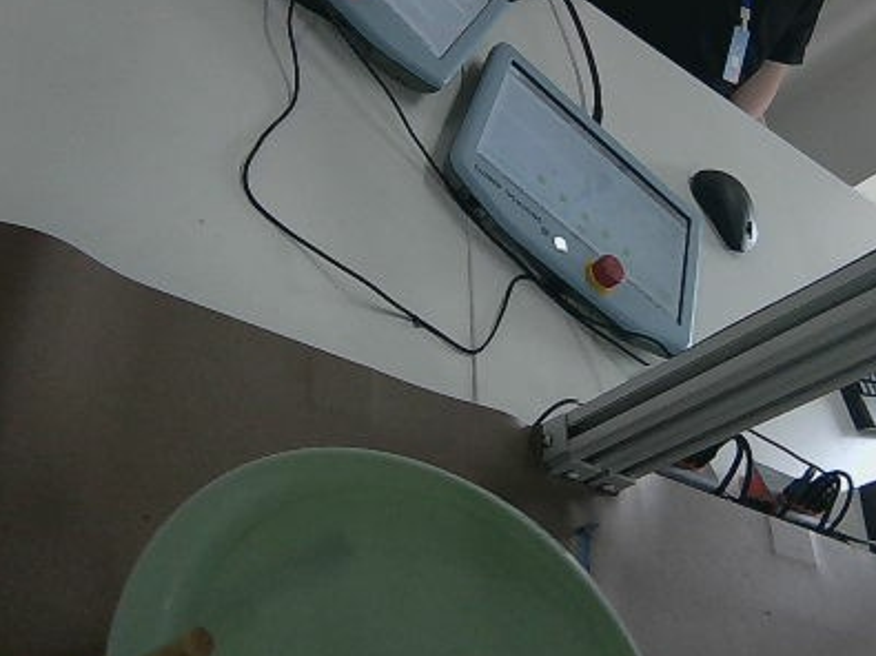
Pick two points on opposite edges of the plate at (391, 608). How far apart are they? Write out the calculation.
Physical span ≈ 16.0 cm
Edges: (120, 600), (602, 600)
Apparent span = 602 − 120 = 482 px
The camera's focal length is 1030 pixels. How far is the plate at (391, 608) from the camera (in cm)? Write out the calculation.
Depth = focal length × physical span ÷ apparent span = 1030 × 16.0 ÷ 482 = 34.2 cm
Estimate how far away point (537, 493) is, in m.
0.64
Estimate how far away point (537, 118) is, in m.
1.01
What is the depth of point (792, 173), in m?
1.47
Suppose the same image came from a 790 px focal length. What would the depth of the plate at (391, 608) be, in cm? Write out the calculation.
Depth = focal length × physical span ÷ apparent span = 790 × 16.0 ÷ 482 = 26.2 cm
